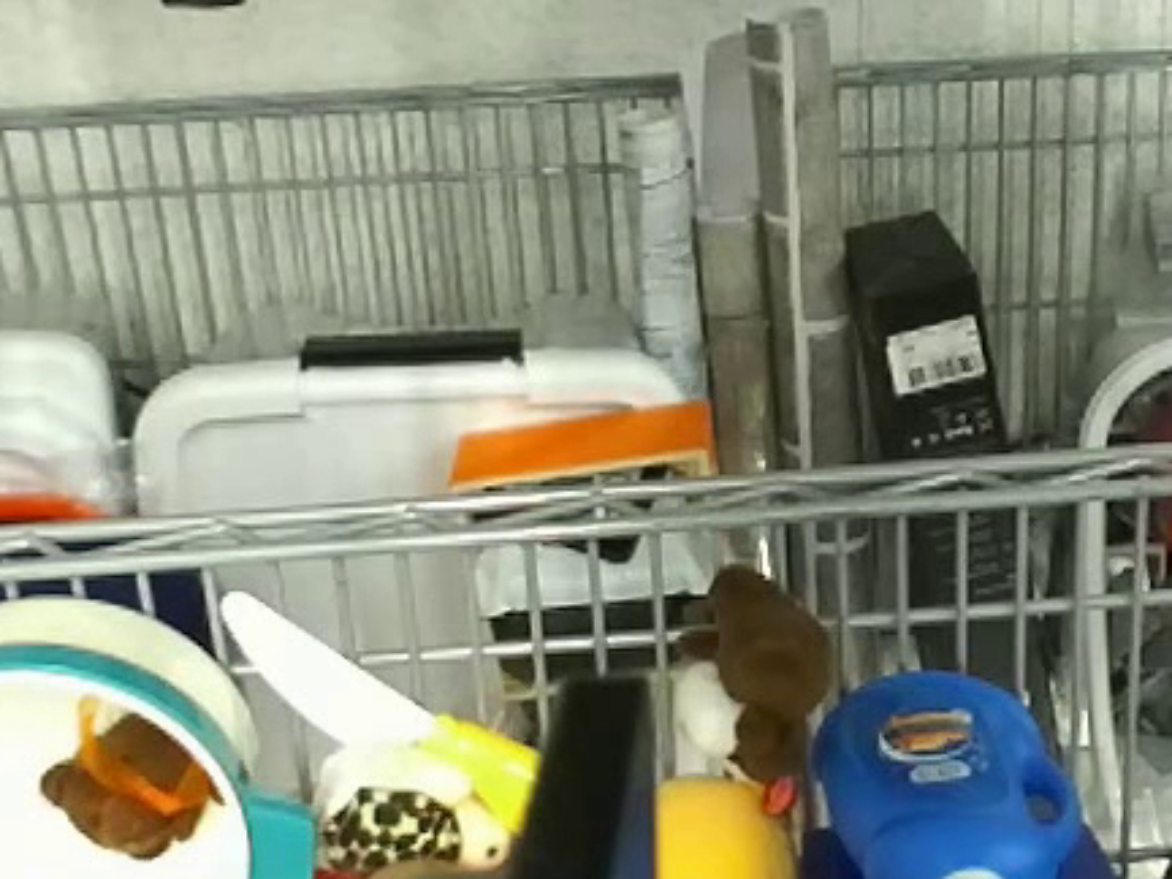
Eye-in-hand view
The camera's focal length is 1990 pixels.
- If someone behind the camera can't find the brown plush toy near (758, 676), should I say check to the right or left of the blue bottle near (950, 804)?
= left
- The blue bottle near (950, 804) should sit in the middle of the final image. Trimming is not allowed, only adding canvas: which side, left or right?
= right
